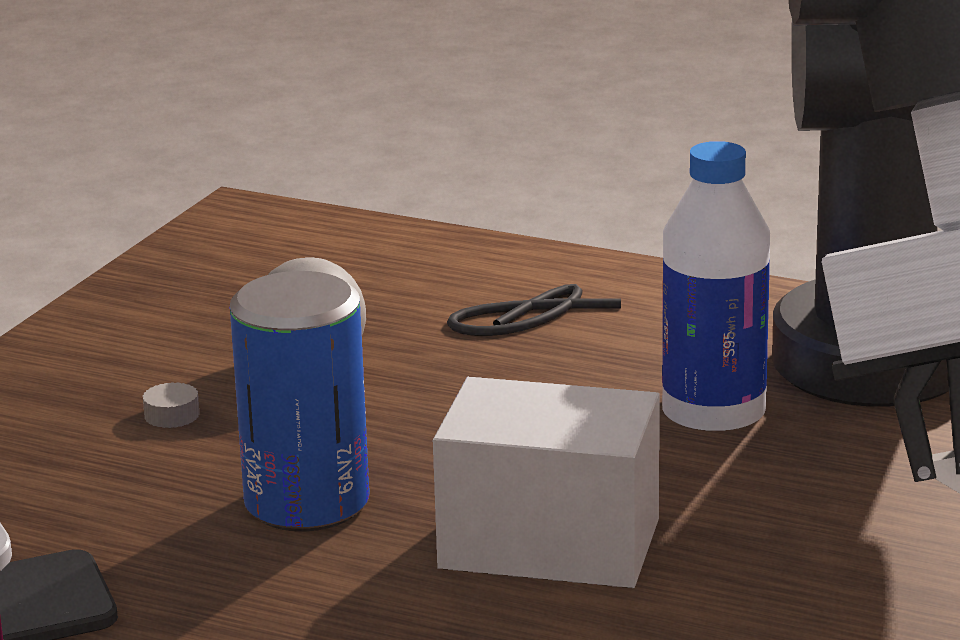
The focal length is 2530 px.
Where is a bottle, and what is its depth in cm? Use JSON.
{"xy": [715, 297], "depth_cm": 136.7}
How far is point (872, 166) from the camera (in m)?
1.385
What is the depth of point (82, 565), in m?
1.269
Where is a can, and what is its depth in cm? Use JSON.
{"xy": [300, 399], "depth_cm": 127.4}
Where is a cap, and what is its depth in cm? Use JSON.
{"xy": [171, 405], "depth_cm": 141.7}
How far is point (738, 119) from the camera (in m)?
3.755
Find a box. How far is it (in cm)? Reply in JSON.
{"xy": [547, 481], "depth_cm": 123.6}
